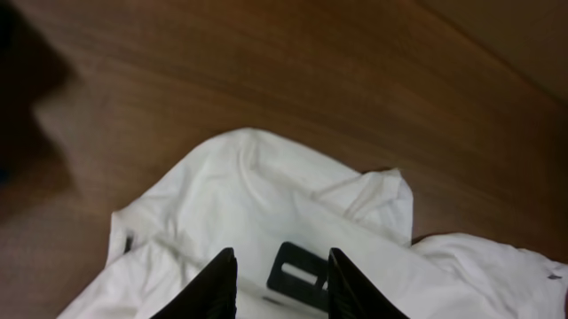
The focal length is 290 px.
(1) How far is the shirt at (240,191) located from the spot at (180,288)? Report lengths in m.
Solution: Roughly 0.096 metres.
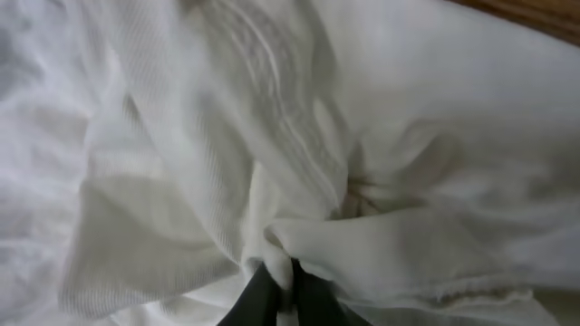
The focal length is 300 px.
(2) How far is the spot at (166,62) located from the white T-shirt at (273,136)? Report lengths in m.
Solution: Roughly 0.039 metres.
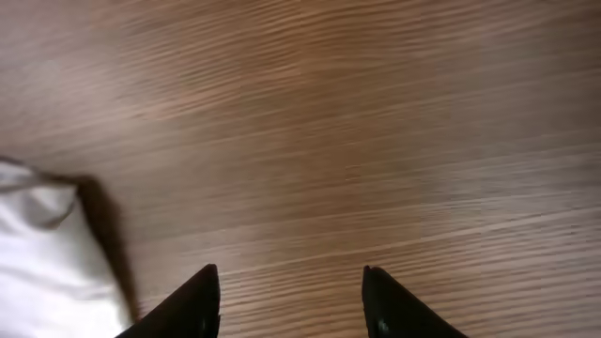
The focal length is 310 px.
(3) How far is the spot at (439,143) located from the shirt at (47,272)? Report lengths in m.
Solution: Roughly 0.301 metres.
